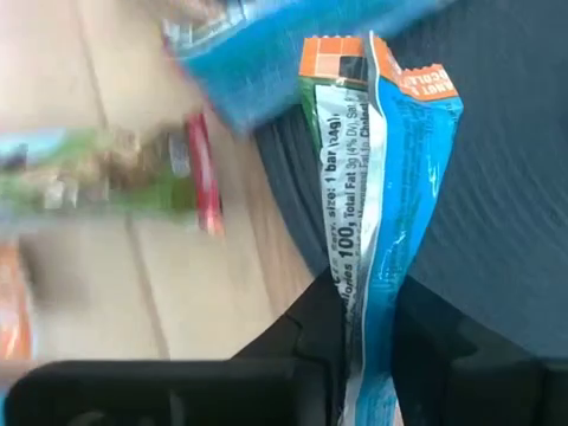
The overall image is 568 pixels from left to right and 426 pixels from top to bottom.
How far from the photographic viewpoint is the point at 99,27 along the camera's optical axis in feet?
0.470

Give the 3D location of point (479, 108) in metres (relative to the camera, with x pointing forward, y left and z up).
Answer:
(0.132, -0.070, 0.038)

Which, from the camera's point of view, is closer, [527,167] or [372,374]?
[372,374]

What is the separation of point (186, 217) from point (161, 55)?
2.33 inches

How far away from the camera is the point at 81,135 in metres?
0.135

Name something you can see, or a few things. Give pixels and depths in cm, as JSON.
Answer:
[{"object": "blue granola bar", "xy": [383, 178], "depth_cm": 7.7}]

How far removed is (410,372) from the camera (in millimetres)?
73

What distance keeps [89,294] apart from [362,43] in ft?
0.455

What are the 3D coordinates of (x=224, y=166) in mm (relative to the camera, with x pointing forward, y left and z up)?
(145, 22, 17)

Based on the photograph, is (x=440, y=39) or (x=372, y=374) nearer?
(x=372, y=374)

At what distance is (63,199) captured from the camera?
131 mm

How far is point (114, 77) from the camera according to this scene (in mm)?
145

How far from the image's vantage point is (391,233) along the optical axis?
7.9 cm

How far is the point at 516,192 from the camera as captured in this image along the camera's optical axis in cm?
13.4

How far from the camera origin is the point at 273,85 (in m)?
0.123

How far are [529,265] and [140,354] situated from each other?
0.157 metres

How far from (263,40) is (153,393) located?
0.101 m

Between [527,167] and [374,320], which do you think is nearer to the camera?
[374,320]
